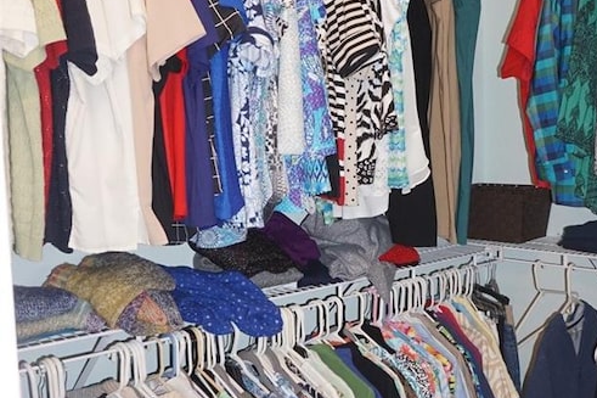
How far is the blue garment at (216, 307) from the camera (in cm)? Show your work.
Edge pixels: (172, 297), (278, 308)
True size: about 28.3 cm
Size in the image = sqrt((278 - 172)^2 + (308 - 297)^2) = 107 px
Focal length: about 800 px
Depth = focal length * true size / size in the image = 800 * 28.3 / 107 = 211.6 cm
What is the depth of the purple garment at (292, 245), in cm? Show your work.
Edge pixels: (269, 215), (315, 265)
True size: about 20.0 cm
Size in the image = sqrt((315 - 269)^2 + (265 - 215)^2) = 68 px
Depth = focal length * true size / size in the image = 800 * 20.0 / 68 = 235.3 cm
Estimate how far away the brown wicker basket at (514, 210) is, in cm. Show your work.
Edge pixels: (469, 214), (549, 214)
True size: about 30.0 cm
Size in the image = 549 - 469 = 80 px
Depth = focal length * true size / size in the image = 800 * 30.0 / 80 = 300.0 cm
